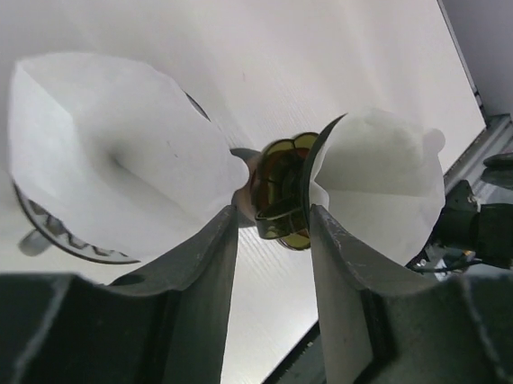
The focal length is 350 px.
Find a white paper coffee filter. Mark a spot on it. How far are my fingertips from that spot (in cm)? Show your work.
Where the fingertips would meet: pixel (273, 212), depth ~ 14.9 cm
White paper coffee filter: pixel (113, 150), depth ~ 24.1 cm
Forward = object depth - fingertip depth = 24.1 - 14.9 = 9.2 cm
Right of the fingertips ~ -11.1 cm
Down from the fingertips ~ -3.2 cm
Total distance = sqrt(forward**2 + right**2 + down**2) = sqrt(9.2**2 + (-11.1)**2 + (-3.2)**2) = 14.8 cm
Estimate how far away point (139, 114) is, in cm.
20.1
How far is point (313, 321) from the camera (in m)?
0.457
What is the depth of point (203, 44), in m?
0.390
